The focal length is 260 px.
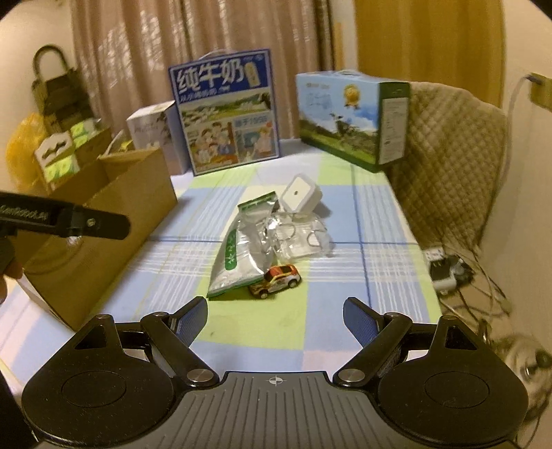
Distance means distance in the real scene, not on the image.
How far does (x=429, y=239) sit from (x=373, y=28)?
2.234ft

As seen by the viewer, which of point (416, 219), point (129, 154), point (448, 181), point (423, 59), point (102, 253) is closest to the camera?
point (102, 253)

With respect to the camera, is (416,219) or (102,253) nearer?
(102,253)

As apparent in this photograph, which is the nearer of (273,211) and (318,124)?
(273,211)

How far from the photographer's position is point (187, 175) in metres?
0.61

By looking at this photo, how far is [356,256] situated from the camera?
0.35m

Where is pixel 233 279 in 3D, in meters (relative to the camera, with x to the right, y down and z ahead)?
(-0.053, 0.049, 0.308)

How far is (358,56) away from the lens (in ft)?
1.78

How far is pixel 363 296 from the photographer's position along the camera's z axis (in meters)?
0.29

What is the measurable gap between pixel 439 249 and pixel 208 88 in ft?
2.45

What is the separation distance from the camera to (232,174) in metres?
0.59

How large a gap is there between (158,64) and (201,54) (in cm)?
32.7

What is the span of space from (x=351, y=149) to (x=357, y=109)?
0.10 metres

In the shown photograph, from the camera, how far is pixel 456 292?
0.61 meters

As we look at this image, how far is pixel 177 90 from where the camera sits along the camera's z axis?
18.17 inches

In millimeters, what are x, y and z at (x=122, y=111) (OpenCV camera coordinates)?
(-1143, -947, 1490)

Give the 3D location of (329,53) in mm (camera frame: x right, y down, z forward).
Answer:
(290, -1022, 1133)

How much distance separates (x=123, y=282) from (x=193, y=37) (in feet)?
4.92

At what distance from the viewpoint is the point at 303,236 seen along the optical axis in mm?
358

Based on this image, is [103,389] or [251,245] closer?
[103,389]

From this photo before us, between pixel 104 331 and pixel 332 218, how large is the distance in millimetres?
387

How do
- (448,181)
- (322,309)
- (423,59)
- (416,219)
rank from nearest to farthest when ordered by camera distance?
(322,309) → (423,59) → (448,181) → (416,219)

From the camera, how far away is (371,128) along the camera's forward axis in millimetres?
471
